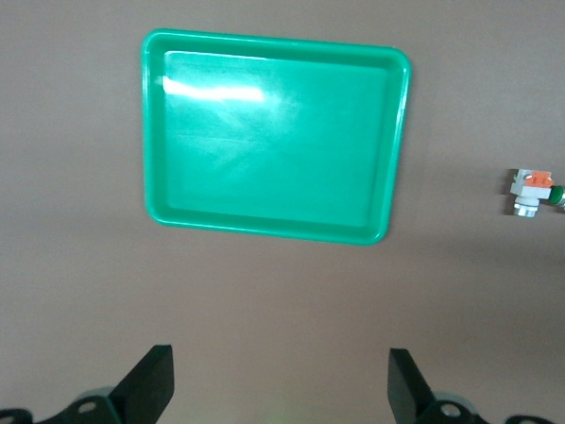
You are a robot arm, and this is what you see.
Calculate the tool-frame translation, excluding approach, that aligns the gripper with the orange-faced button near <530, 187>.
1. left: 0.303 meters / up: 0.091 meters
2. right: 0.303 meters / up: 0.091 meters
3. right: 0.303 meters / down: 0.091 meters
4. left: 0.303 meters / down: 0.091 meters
2
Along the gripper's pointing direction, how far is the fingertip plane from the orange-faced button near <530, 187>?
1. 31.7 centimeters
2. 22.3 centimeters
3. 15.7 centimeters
1
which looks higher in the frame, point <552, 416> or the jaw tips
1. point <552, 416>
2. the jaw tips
2
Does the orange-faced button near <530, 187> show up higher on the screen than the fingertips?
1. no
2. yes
2
